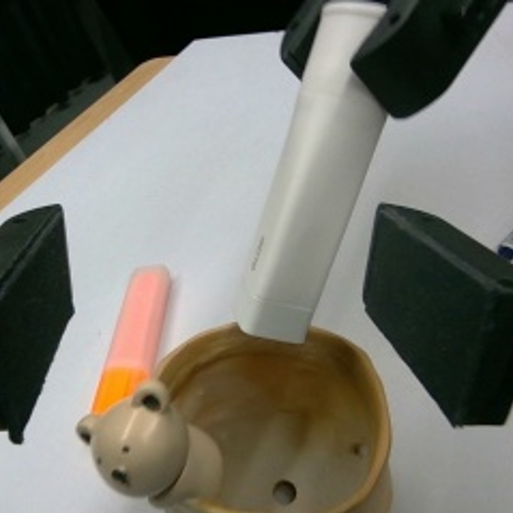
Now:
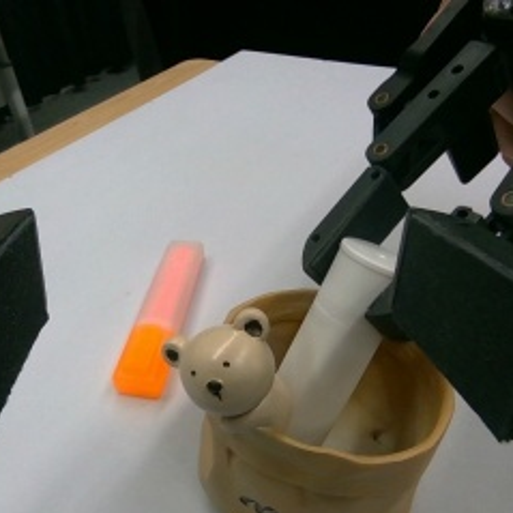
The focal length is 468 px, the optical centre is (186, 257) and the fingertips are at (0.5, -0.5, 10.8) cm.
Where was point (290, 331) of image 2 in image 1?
[235, 365]
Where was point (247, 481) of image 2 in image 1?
out of view
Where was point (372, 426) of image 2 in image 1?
[349, 440]
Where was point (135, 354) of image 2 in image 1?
[104, 402]
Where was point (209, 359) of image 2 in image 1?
[112, 444]
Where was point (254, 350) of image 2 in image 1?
[156, 427]
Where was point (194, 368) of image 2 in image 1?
[99, 454]
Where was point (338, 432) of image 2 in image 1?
[311, 455]
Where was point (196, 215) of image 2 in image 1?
[161, 233]
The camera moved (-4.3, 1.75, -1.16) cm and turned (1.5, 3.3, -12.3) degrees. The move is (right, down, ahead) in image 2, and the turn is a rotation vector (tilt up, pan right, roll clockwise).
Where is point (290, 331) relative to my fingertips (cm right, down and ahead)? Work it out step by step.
Match in image 1: (235, 365)
Lens distortion: small
Without the rotation = (235, 365) rotated by (-1.5, -3.3, 12.3) degrees = (183, 383)
Parallax in x = 183 - 290 = -107 px
Pixels from centre = 183 - 186 = -3 px
Depth = (focal length * move right - pixels from centre * move ahead) / parallax = (468 * (-4.3) - (-3) * (-1.16)) / (-107) = (-2012.4 - 3.48) / (-107) = -2015.88 / (-107) = 18.8 cm
Right of the camera = (x - centre x) * depth / focal length = (290 - 186) * 18.8 / 468 = 4.2 cm
Down from the camera = (y - centre y) * depth / focal length = (331 - 257) * 18.8 / 468 = 3.0 cm
Offset = (right, down, depth) - fingertips = (4.2, 3.0, 18.8) - (0.5, -0.5, 10.8) = (3.7, 3.5, 8.0) cm
Is that point where the fingertips would close? no
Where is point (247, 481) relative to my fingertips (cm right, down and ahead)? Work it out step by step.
Match in image 1: out of view, so can't triangulate
Depth ≈ 15.4 cm
Right of the camera = (x - centre x) * depth / focal length = (247 - 186) * 15.4 / 468 = 2.0 cm
Down from the camera = (y - centre y) * depth / focal length = (481 - 257) * 15.4 / 468 = 7.4 cm
Offset = (right, down, depth) - fingertips = (2.0, 7.4, 15.4) - (0.5, -0.5, 10.8) = (1.5, 7.9, 4.6) cm
Is that point where the fingertips would close? no
